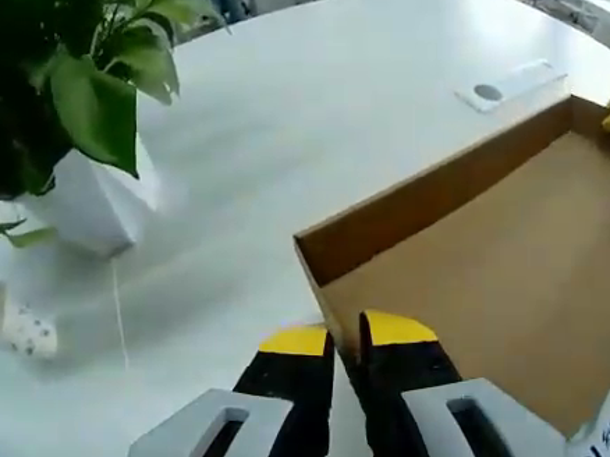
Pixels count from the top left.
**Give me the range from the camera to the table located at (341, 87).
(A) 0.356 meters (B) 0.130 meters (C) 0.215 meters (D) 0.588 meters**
A

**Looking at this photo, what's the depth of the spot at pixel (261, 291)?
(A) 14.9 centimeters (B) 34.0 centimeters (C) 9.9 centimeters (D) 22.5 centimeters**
D

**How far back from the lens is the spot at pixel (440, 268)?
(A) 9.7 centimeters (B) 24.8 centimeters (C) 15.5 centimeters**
C

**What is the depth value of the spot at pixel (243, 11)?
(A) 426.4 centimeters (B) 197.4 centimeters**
B

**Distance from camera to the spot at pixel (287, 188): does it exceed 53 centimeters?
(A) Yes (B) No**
B

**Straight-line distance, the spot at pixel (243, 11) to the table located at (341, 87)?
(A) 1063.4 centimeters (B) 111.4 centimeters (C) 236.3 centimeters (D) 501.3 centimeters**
C

